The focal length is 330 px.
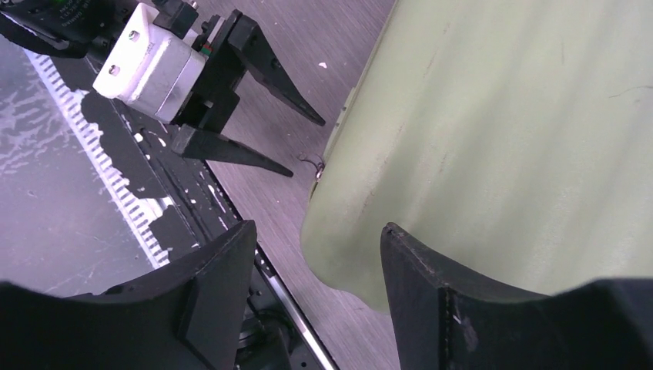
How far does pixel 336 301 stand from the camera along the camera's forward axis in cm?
40.4

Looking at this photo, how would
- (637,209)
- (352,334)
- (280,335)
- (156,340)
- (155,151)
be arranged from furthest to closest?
(155,151)
(352,334)
(280,335)
(637,209)
(156,340)

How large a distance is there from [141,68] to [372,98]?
0.375 ft

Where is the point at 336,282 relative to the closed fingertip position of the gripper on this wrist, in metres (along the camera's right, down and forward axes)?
(0.011, 0.032, 0.028)

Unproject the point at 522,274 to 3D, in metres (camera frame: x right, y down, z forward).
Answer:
(0.094, 0.040, 0.155)

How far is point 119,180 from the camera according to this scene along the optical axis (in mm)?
434

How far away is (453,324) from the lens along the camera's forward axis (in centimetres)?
6.8

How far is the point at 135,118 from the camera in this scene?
0.435 m

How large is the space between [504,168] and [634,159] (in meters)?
0.054

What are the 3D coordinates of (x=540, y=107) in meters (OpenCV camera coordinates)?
(0.101, -0.038, 0.154)

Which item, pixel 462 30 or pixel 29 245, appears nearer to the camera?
pixel 462 30

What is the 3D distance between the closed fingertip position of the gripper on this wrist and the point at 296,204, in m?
0.265

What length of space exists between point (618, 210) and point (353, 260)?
4.85 inches

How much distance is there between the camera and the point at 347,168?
0.169 metres

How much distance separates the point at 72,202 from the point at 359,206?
44.4cm

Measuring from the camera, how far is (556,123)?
0.153 m

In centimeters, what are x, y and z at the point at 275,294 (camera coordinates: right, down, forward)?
(-5.8, 13.0, 41.2)

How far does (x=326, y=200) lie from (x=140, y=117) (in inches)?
14.58

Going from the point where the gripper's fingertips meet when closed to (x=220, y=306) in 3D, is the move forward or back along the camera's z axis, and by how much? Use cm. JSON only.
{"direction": "back", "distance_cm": 4.9}

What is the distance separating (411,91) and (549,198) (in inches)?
3.21

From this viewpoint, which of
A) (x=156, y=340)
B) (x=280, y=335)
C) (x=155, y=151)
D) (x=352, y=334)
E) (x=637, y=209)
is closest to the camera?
(x=156, y=340)

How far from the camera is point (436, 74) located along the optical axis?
160mm

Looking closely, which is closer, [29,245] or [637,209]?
[637,209]

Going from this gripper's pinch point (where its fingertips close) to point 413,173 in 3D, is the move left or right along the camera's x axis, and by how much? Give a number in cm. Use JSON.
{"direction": "right", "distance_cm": 4.7}

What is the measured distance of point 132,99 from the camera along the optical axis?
16.5 cm

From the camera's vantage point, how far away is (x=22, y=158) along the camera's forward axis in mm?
447

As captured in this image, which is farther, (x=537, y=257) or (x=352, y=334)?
(x=352, y=334)
